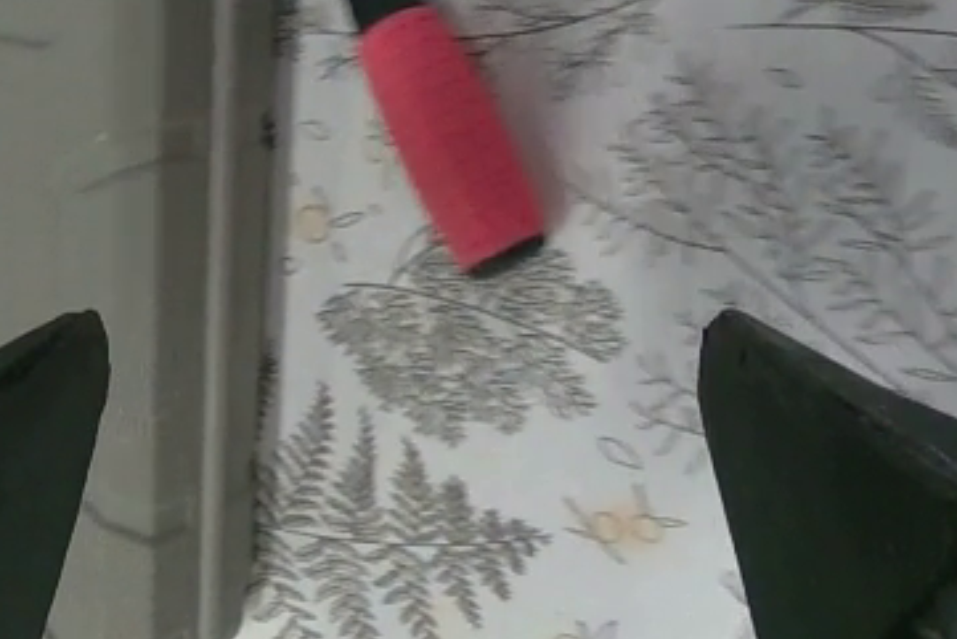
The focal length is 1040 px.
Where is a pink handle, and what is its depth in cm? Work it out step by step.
Pixel: (444, 125)
Endpoints: (395, 14), (503, 253)
Size in the image = sqrt((503 - 395)**2 + (253 - 14)**2) = 262 px
Physical size ~ 5.2 cm
Distance from the camera = focal length * physical size / size in the image = 1040 * 5.2 / 262 = 20.6 cm
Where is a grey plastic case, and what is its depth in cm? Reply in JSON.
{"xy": [51, 27], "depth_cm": 21.8}
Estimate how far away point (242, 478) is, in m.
0.255
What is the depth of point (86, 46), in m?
0.214
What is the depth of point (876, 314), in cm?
18.6
